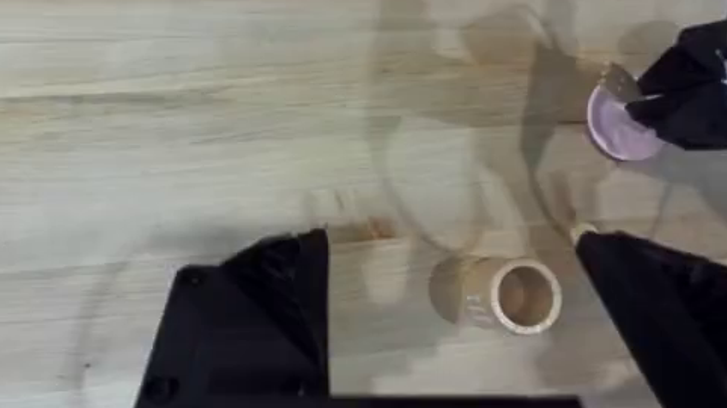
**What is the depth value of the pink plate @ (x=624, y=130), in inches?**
20.3 inches

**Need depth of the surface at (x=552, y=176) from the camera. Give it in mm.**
501 millimetres

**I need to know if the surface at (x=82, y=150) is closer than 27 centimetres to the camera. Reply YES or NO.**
NO

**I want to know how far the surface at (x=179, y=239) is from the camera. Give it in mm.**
431 millimetres

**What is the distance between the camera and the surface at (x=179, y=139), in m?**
0.441 metres

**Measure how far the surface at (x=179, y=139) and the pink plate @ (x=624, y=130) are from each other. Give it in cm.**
39.5 centimetres

